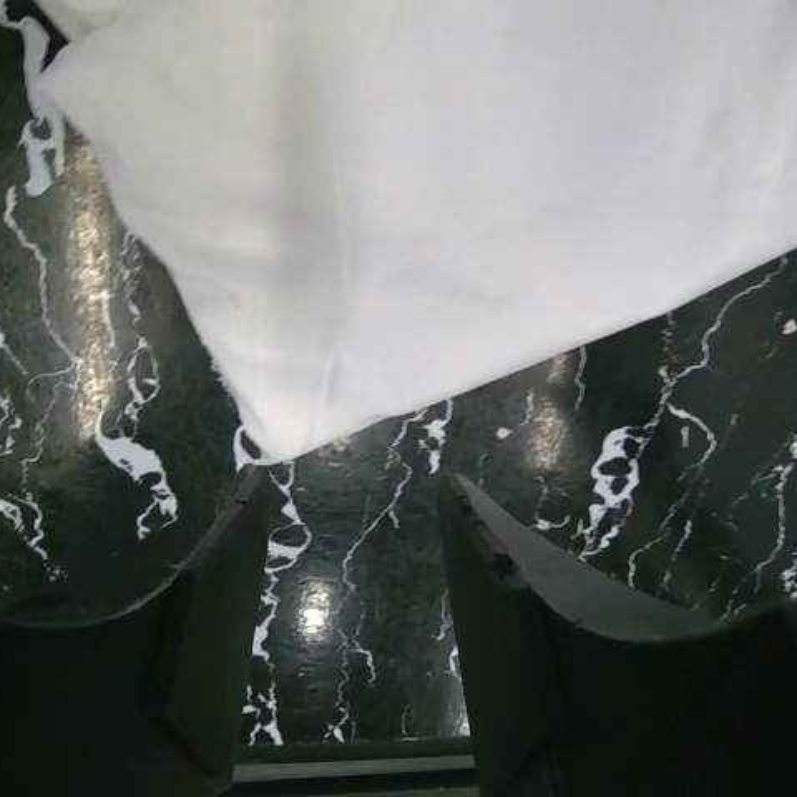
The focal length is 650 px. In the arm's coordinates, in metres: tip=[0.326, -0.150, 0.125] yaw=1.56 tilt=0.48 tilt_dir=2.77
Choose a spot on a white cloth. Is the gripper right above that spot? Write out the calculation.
White cloth: at (399, 200)
Going straight down, the gripper lands at: (313, 359)
Error right in the image: about 0.027 m
Error up in the image: about 0.055 m
Image right, in the arm's axes = (cos(yaw), sin(yaw)) = (cos(1.56), sin(1.56)) = (0.011, 1.000)
Image up, in the arm's axes = (-sin(yaw), cos(yaw)) = (-1.000, 0.011)
Move = error right * image right + error up * image up = 0.027 * (0.011, 1.000) + 0.055 * (-1.000, 0.011) = (-0.055, 0.028) m
New position = tip + move = (0.326, -0.150) + (-0.055, 0.028) = (0.271, -0.122) m
Distance to move = sqrt((-0.055)^2 + 0.028^2) = 0.062 m
Lined up (within 0.02 m)? 0.062 >= 0.02, so no
